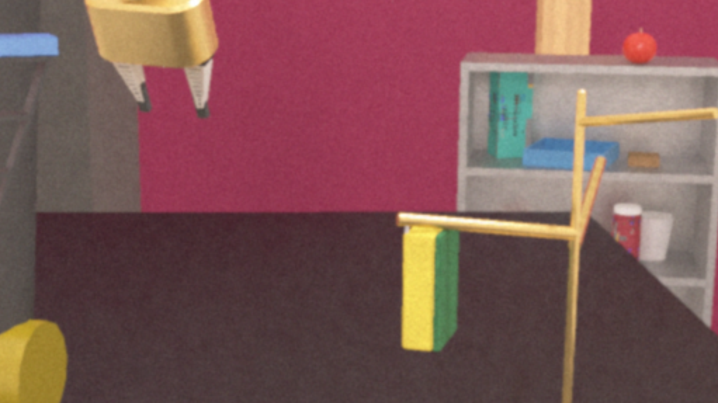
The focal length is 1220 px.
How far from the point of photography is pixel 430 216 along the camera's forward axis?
102.8 cm

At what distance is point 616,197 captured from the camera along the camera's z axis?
108.65 inches

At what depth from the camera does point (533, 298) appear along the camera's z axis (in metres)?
1.592

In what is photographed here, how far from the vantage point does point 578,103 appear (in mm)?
1037
